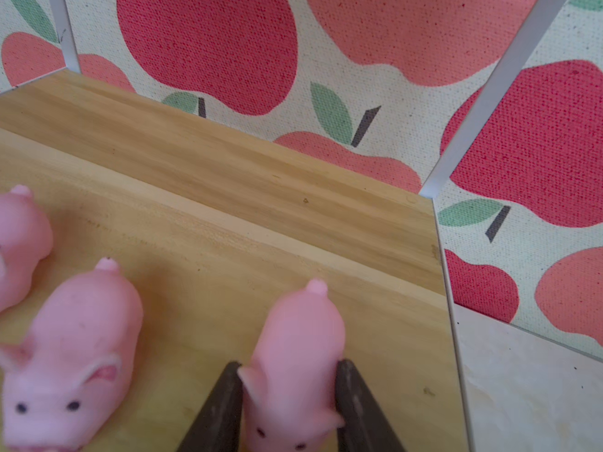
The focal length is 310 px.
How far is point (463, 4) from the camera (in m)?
0.239
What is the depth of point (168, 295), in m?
0.127
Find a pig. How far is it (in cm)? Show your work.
Position in the image: (68, 369)
Edges: (33, 319), (109, 416)
Apparent size = √((109 − 33)² + (416 − 319)²) = 123 px
Real size ≈ 3.3 cm
Distance from the camera = focal length × real size ÷ apparent size = 310 × 3.3 ÷ 123 = 8.3 cm
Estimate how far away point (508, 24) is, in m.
0.238
